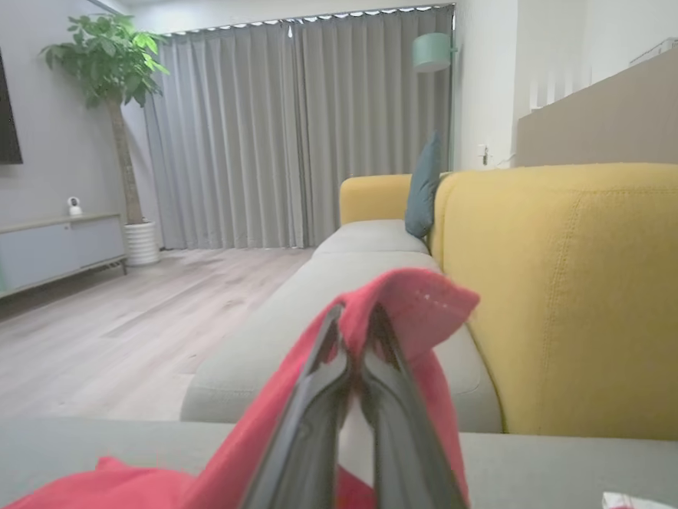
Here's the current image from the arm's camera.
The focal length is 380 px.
Q1. Find the distance between pixel <24, 388> and the camera. (in feet) No need to be exact. Format: JSON
A1. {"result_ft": 4}

Q2. How much farther off is pixel <84, 11> than pixel <539, 385>, in feet? No need to be exact. Format: JSON
A2. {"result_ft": 9}

Q3. depth of pixel <210, 41>
(in feet) No need to be exact. Format: JSON
A3. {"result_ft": 12}

Q4. Guess how far pixel <257, 89> is from the lens. (in feet) No need to be exact. Format: JSON
A4. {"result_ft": 12}

Q5. Give me the depth of pixel <55, 224>. (in feet) No need to be exact. Format: JSON
A5. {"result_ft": 8}

Q6. What distance separates pixel <654, 51> from the camera, in feet? No need to be exact. Format: JSON
A6. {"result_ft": 3}

Q7. What is the true 3D distance from pixel <257, 89> to pixel <654, 51>, in feet? No need to be exact. Format: JSON
A7. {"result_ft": 11}

